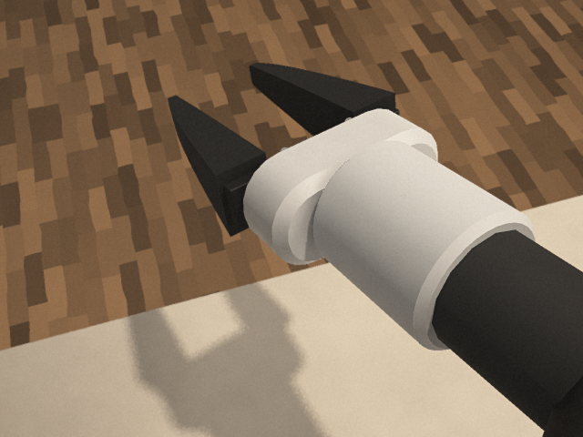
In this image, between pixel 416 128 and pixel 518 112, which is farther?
pixel 518 112

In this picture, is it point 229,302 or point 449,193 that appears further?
point 229,302

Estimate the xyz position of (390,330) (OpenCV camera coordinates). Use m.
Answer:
(0.070, 0.079, 0.464)

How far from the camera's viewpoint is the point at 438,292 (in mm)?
213

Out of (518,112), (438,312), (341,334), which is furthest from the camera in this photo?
(518,112)

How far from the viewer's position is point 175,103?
344 mm

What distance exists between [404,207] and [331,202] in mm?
32

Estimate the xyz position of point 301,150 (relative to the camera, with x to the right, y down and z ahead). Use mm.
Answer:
(4, -28, 269)

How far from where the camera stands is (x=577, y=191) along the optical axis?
1404 mm

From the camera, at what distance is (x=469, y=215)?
214 mm

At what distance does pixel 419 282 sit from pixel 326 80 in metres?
0.151

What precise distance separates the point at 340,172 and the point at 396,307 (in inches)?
2.21

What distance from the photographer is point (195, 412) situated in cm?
42.9

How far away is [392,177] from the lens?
236 mm

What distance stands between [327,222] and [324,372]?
0.222 m

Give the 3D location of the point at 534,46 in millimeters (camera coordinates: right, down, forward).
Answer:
(624, -441, 1689)

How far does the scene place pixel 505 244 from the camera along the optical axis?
0.688ft

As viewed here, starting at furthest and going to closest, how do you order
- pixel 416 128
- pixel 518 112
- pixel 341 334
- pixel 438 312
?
pixel 518 112 > pixel 341 334 > pixel 416 128 > pixel 438 312

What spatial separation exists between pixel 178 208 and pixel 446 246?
1.211 meters

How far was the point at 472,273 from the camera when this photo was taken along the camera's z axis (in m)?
0.207

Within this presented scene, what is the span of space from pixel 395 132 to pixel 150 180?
121.4 centimetres

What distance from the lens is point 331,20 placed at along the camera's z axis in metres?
1.761

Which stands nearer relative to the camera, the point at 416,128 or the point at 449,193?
the point at 449,193
